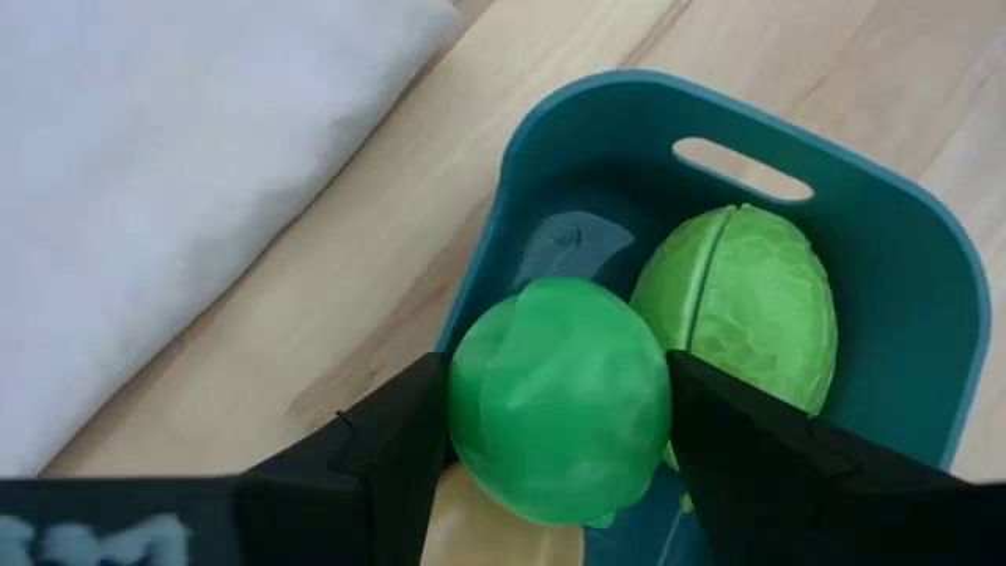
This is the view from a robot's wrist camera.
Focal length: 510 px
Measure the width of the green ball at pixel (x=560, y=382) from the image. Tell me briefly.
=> Probably around 3.8 cm.
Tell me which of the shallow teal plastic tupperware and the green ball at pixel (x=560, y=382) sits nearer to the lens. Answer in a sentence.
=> The green ball sits closer.
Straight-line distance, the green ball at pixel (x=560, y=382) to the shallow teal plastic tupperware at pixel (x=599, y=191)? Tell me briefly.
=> About 7.5 cm.
